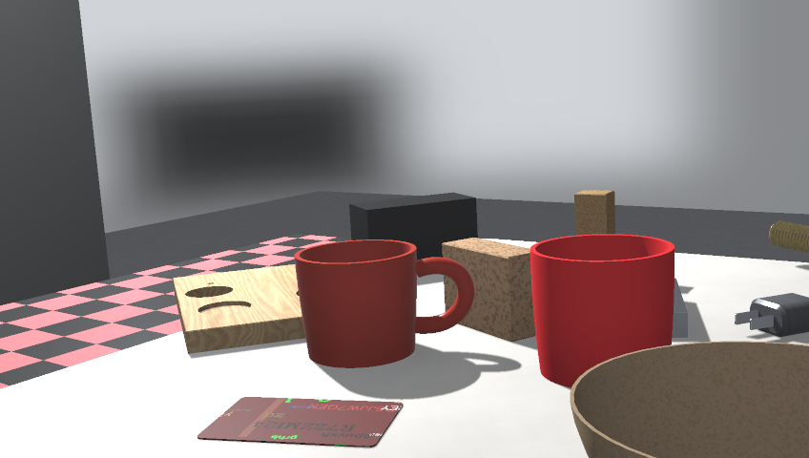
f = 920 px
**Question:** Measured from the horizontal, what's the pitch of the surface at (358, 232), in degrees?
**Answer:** 90

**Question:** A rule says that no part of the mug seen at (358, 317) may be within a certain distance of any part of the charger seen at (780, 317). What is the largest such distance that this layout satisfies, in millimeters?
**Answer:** 151

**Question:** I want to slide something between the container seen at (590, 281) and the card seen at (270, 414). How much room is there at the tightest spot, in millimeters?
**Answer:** 79

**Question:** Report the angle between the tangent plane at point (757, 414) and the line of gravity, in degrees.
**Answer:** 27

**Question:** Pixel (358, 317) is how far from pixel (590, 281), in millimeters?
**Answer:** 132

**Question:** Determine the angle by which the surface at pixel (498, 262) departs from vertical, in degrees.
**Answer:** 0

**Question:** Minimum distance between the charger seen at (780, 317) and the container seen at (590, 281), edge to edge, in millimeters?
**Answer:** 63

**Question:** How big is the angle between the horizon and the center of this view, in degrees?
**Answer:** 10

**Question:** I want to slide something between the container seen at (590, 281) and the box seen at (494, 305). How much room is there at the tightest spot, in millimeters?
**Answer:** 35

